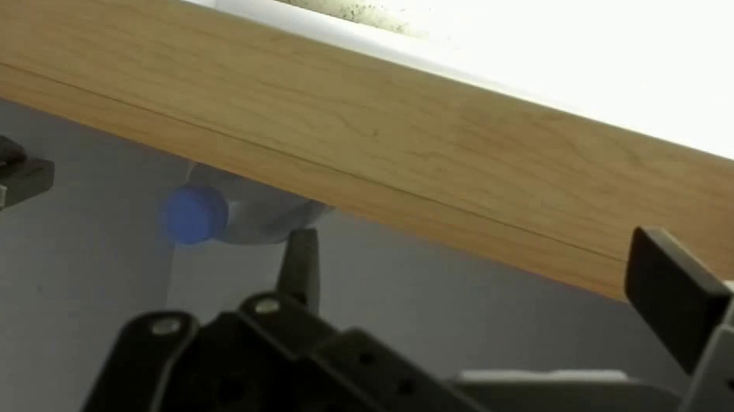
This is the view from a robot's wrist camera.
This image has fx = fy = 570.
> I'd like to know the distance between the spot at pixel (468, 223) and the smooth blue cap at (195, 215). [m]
0.143 metres
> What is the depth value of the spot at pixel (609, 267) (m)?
0.227 metres
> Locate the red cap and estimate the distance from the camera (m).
red cap not found
